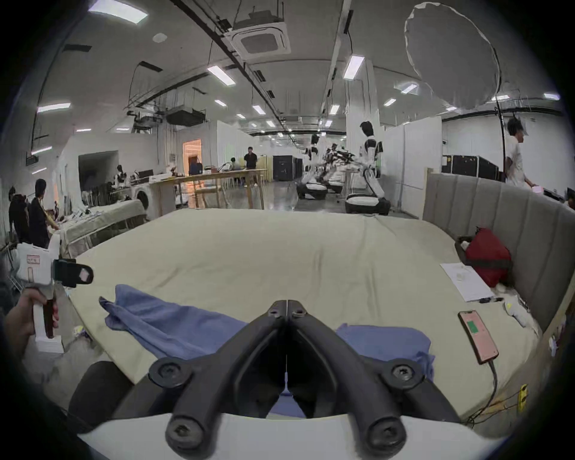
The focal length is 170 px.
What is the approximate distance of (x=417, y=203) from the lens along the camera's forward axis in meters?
2.355

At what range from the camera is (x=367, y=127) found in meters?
2.059

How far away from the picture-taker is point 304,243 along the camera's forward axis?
671mm

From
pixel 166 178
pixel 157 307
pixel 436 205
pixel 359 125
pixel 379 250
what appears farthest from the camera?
pixel 359 125

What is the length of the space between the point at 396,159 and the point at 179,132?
335.55 inches

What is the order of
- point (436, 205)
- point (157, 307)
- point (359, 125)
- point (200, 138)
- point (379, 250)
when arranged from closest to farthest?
point (157, 307), point (379, 250), point (436, 205), point (359, 125), point (200, 138)

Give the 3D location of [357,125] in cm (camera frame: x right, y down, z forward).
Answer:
(236.2, -353.2, 474.4)

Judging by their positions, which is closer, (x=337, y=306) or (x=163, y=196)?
(x=337, y=306)

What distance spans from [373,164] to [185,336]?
2600 millimetres

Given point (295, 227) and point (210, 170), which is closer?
point (295, 227)

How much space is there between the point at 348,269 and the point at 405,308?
210mm

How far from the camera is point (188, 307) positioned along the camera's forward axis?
0.308 metres

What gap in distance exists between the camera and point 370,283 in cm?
41.2

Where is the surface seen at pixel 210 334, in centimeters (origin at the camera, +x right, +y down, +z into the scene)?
(-14.7, 19.9, 26.2)

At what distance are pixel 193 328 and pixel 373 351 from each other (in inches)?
13.33

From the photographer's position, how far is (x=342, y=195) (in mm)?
4469

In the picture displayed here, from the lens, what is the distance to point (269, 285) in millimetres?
426

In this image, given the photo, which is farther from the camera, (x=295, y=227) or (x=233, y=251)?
(x=295, y=227)

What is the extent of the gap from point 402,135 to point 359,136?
2.723 m

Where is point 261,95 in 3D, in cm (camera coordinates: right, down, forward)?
(-93.3, -488.3, 488.5)

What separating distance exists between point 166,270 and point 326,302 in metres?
0.499

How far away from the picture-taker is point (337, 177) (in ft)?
15.818

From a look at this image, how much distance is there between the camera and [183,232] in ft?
2.637
